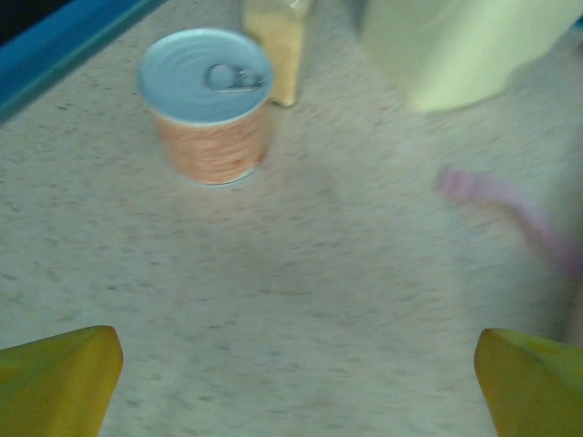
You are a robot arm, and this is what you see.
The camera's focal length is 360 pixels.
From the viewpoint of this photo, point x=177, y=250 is 216 mm away.
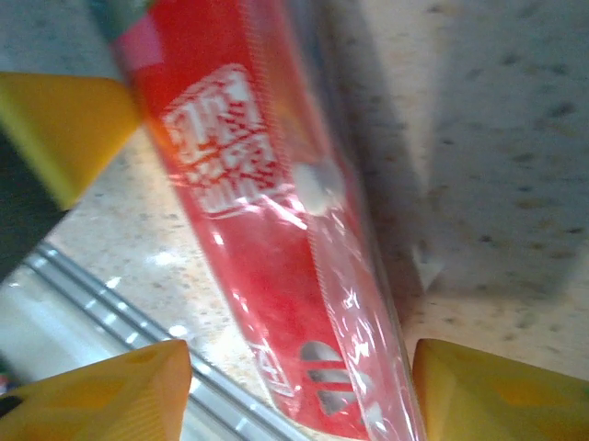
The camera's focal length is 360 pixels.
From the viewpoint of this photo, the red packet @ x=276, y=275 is 100 mm away.
